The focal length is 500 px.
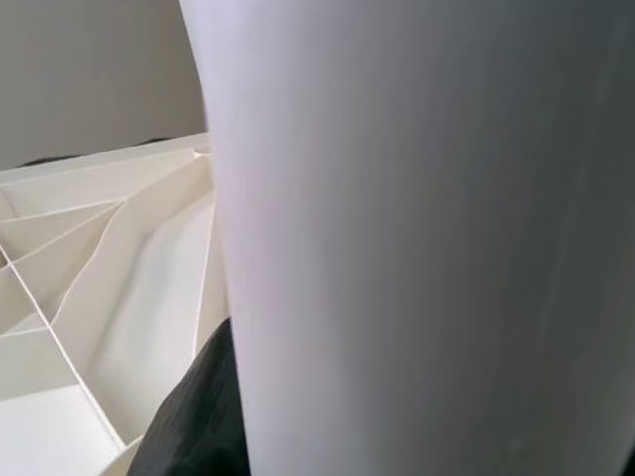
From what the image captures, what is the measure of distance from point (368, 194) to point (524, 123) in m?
0.015

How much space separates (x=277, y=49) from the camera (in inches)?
1.79

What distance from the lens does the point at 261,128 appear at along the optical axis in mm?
49

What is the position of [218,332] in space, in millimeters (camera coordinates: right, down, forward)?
(-15, 15, 76)

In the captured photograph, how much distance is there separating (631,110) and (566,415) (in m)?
0.033

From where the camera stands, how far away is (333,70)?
1.75 inches

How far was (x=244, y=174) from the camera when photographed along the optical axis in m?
0.053

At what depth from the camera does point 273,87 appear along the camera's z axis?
0.154ft

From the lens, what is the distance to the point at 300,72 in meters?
0.045

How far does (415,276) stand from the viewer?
0.157ft

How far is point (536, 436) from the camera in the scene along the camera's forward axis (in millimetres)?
54

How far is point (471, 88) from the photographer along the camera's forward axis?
42 millimetres

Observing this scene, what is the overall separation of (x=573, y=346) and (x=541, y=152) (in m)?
0.021

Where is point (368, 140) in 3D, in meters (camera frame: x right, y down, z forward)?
(0.005, -0.009, 0.045)

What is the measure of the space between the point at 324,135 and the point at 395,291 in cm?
1.7

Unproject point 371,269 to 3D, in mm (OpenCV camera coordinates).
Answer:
(5, 3, 49)
